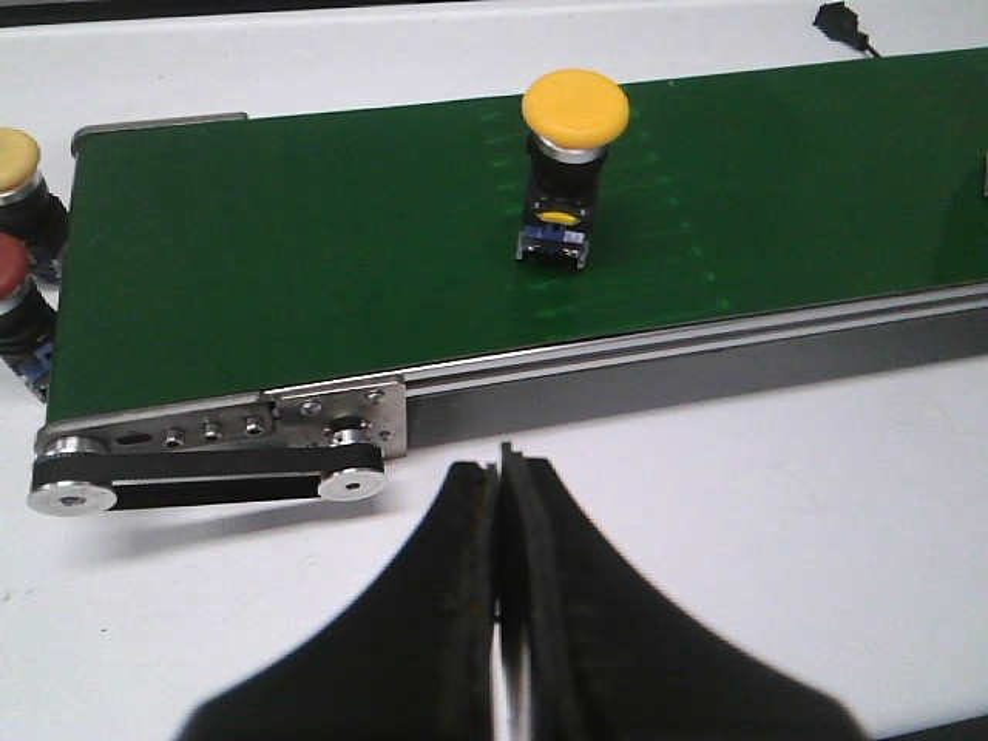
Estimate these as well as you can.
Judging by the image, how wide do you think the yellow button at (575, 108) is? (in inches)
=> about 1.5 inches
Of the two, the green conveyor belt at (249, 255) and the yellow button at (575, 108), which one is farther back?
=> the green conveyor belt
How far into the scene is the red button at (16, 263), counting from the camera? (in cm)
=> about 30.4 centimetres
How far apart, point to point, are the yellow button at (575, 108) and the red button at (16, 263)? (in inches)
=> about 9.0 inches
